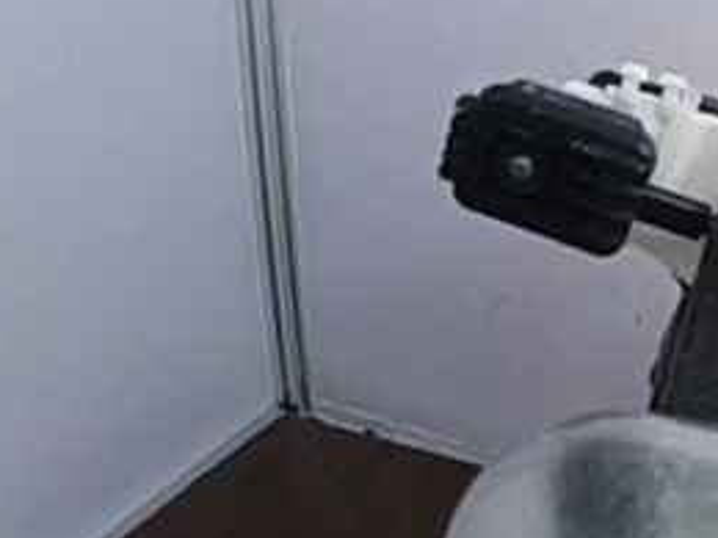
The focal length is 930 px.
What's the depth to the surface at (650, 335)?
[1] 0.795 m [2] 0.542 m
1
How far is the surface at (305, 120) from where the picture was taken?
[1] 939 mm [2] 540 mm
1
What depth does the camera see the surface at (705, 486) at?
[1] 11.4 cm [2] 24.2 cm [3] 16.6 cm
1
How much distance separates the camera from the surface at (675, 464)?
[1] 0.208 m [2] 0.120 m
2
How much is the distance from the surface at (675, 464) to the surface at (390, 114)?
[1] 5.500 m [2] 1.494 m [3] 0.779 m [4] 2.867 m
3
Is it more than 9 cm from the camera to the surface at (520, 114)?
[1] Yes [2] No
1
